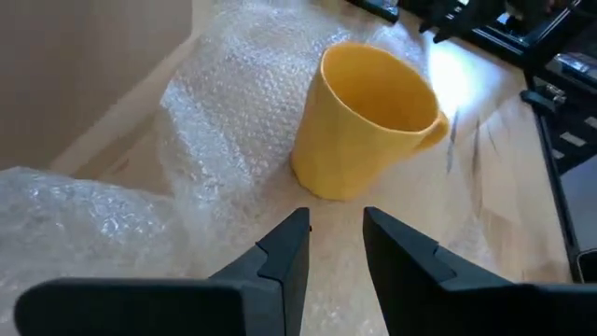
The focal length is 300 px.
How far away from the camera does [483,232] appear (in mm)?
288

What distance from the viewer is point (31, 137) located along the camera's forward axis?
0.625ft

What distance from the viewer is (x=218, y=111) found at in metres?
0.277

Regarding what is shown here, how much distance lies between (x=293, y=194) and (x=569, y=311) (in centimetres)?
21.8

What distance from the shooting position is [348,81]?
23.8 cm

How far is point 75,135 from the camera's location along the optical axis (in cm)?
21.9

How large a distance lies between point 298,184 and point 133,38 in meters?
0.180

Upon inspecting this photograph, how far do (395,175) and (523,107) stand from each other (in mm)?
329

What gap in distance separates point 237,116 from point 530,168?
366mm

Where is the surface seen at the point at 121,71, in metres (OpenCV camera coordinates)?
(-0.146, -0.081, 0.243)

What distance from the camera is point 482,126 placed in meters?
0.404

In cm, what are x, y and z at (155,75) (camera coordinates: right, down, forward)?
(-13.6, -9.0, 28.0)

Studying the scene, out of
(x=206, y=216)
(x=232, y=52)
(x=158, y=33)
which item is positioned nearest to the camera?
(x=206, y=216)

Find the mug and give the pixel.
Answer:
(366, 119)

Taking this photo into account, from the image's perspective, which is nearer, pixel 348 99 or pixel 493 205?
pixel 348 99

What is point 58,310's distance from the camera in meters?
0.039

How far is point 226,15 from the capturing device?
372 millimetres
